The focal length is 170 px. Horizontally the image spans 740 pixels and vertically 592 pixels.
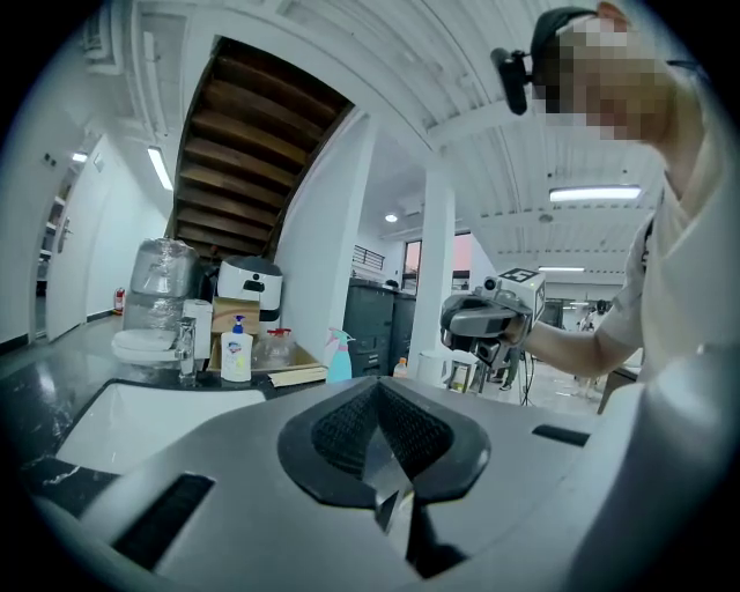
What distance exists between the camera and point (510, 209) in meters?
2.166

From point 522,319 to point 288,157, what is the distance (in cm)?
194.8

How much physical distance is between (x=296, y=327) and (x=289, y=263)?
2.430ft

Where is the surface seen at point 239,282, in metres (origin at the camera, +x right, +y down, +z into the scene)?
(-0.987, -0.094, 1.117)

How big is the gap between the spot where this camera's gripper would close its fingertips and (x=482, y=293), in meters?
0.225

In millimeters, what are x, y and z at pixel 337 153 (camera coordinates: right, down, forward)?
(-333, -1325, 1348)

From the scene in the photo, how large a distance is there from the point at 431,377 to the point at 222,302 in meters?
1.345

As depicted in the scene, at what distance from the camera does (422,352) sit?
97.4cm

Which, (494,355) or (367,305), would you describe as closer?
(494,355)

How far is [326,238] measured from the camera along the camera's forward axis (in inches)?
43.70

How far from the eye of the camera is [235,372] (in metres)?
0.398

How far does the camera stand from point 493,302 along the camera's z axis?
0.750 ft

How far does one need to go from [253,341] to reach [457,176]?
8.329 feet

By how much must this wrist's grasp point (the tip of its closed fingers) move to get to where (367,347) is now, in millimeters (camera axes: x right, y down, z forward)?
(-52, 346, 1194)

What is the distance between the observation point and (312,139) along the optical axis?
1214 millimetres

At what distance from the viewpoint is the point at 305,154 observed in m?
1.352

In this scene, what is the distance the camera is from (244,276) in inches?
44.78

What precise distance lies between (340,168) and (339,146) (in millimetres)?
446

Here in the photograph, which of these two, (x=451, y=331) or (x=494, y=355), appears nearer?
(x=451, y=331)

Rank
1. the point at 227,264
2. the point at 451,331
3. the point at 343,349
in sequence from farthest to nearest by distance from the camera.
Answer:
the point at 227,264 > the point at 343,349 > the point at 451,331

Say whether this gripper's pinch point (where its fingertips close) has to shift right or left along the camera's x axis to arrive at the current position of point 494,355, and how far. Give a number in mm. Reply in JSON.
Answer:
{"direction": "right", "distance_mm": 177}

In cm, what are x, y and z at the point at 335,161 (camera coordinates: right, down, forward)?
(-32.8, -119.5, 131.6)

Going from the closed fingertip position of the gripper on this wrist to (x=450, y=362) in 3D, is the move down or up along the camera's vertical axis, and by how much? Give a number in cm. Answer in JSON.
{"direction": "down", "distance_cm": 34.5}

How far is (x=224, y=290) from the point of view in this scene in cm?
107.8

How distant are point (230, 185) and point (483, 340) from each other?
2.211 m

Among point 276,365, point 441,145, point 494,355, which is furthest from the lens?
point 441,145
